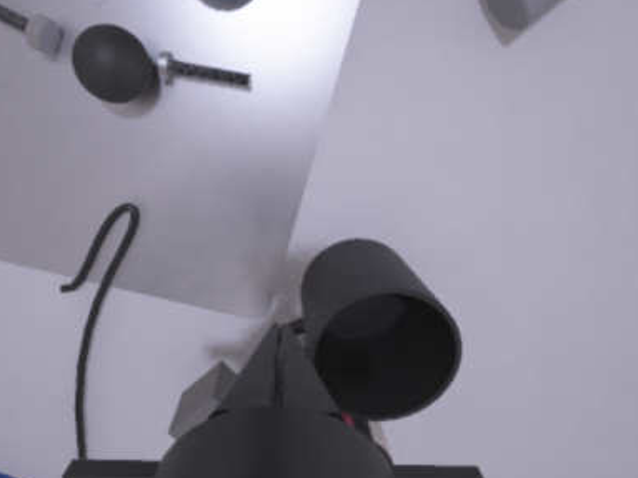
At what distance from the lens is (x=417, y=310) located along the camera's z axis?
10.23 inches

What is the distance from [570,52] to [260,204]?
0.21 m

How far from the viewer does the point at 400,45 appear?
232mm

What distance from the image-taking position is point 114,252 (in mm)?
250

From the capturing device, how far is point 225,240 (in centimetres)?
25.5

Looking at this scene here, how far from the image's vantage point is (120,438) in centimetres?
29.6

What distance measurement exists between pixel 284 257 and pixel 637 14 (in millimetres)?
258

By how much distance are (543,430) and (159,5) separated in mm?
416

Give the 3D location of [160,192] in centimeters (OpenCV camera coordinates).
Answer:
(-10.4, -3.0, 24.1)

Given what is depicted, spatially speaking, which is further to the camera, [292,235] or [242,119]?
[292,235]

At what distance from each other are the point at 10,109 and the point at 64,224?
0.247 feet

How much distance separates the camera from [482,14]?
23.2 centimetres

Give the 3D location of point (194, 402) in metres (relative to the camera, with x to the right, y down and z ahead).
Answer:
(-0.087, 0.113, 0.260)

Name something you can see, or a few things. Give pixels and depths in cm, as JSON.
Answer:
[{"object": "ball", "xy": [110, 64], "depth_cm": 18.2}, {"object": "bolt", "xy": [197, 70], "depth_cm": 21.3}, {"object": "mug", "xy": [375, 333], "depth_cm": 28.5}]

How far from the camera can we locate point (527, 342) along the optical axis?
304mm

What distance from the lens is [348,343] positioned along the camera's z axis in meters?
0.28
